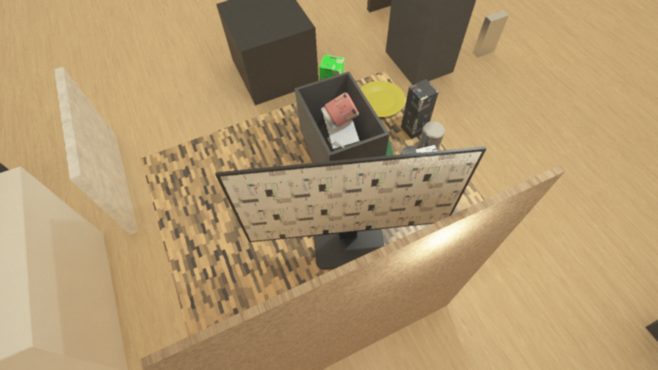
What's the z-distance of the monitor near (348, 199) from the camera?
1.02 m.
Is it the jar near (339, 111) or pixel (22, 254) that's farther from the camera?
Pixel (22, 254).
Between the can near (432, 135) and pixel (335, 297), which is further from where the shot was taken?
The can near (432, 135).
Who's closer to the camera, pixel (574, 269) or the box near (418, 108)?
The box near (418, 108).
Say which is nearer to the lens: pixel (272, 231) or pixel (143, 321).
Pixel (272, 231).
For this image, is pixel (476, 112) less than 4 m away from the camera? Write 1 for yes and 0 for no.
1
